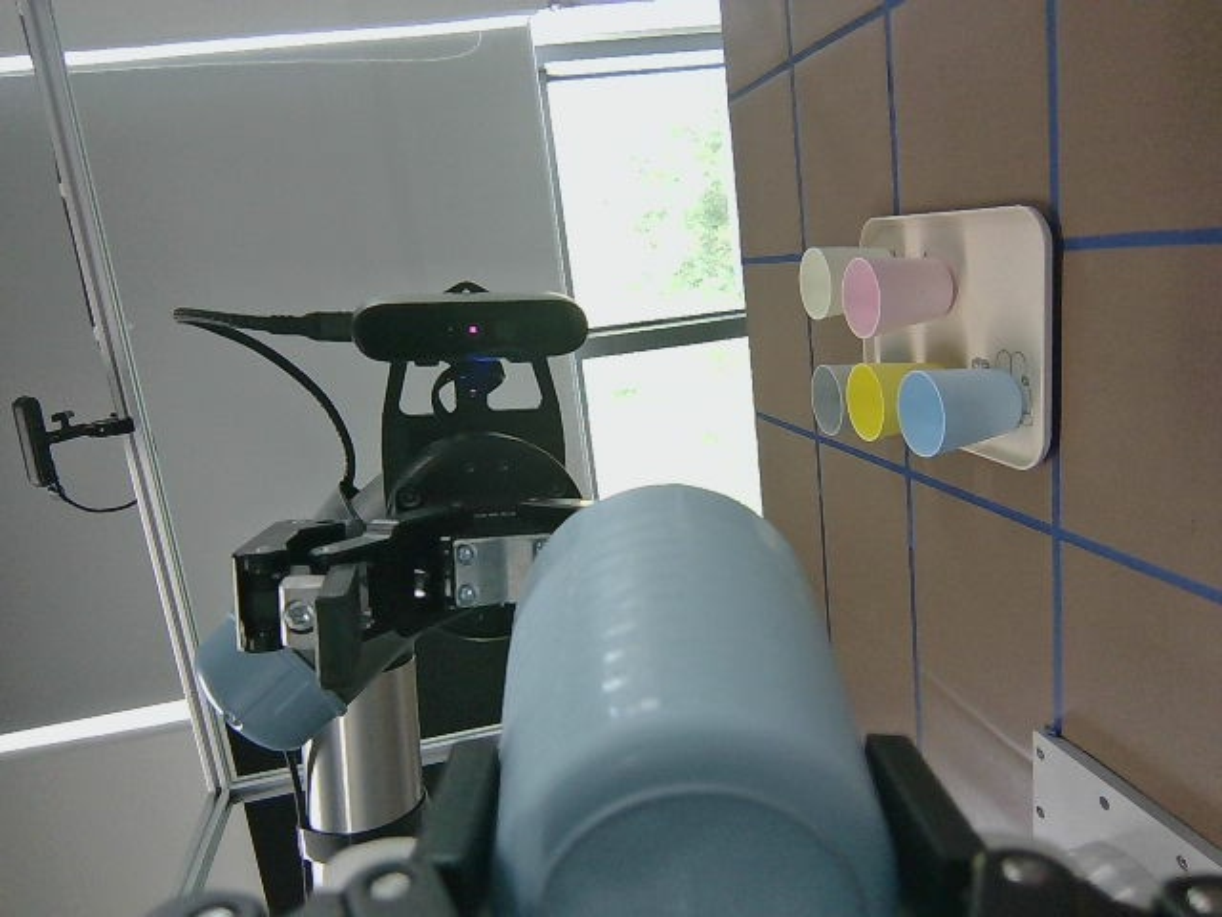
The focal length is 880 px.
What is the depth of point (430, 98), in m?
2.294
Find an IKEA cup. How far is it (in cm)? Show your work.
Pixel: (871, 392)
Endpoints: (892, 363), (892, 434)
Span in pixels = 434 - 363 = 71 px
Physical span: about 6.8 cm
Depth = focal length * physical span / span in pixels = 880 * 6.8 / 71 = 84.3 cm
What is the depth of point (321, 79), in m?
2.224
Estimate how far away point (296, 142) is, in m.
2.248
